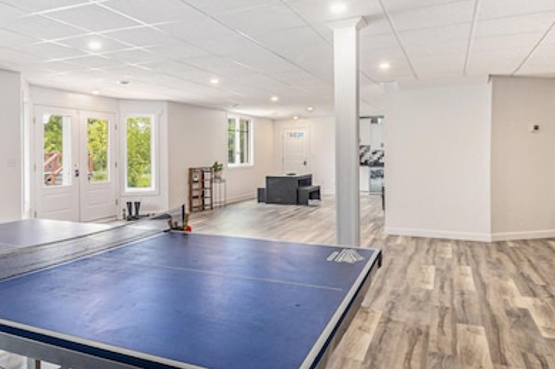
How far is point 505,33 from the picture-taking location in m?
4.44

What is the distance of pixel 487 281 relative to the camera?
15.7 ft

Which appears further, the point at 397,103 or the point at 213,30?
the point at 397,103

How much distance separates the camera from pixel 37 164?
7011mm

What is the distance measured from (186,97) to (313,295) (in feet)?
25.2

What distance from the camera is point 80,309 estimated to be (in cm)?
137

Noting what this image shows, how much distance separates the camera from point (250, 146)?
44.4ft

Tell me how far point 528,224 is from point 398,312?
4.50 meters

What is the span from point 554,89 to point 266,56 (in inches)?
189

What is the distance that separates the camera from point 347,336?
328cm

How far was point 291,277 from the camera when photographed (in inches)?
72.0

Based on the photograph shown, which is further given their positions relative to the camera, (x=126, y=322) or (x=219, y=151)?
(x=219, y=151)

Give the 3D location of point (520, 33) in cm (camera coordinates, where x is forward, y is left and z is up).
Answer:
(445, -235, 149)

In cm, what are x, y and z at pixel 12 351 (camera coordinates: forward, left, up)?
(120, 78, -49)

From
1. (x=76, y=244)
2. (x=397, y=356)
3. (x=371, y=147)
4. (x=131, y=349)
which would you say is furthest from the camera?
(x=371, y=147)

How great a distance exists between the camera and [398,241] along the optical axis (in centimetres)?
690

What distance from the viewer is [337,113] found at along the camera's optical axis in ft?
12.7

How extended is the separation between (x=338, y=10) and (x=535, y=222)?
545cm

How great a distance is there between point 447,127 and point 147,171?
591cm

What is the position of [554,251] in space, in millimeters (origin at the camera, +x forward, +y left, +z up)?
(6273, -3679, -890)

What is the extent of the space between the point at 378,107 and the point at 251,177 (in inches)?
174

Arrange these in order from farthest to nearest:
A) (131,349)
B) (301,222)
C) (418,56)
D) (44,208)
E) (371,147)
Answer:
(371,147) → (301,222) → (44,208) → (418,56) → (131,349)

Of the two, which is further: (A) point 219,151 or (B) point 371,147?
(B) point 371,147
